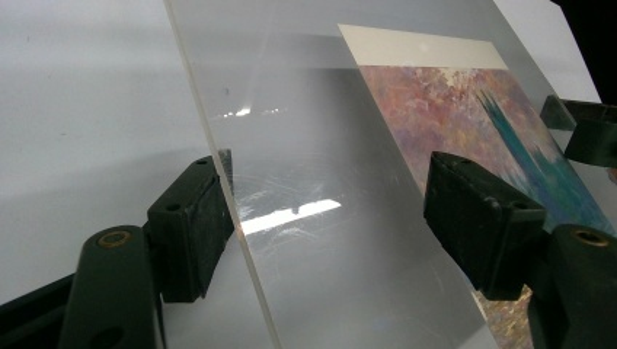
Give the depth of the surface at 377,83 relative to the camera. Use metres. 0.127 metres
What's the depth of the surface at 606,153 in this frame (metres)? 0.165 metres
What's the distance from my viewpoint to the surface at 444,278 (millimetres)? 155 millimetres
